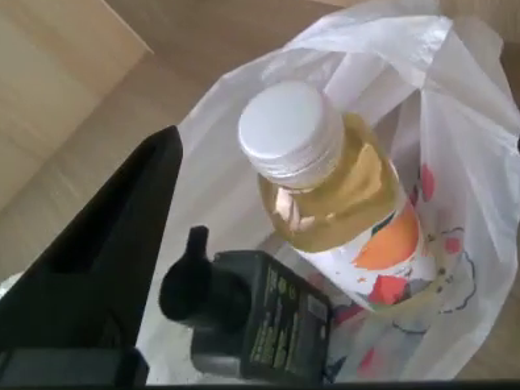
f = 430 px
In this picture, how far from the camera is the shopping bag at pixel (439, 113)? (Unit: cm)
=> about 28.2 centimetres
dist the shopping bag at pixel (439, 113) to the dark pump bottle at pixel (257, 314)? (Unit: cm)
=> about 16.8 centimetres
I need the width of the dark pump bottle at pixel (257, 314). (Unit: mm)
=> about 62 millimetres
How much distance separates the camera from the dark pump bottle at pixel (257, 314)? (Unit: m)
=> about 0.215 metres
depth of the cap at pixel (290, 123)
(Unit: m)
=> about 0.163 metres
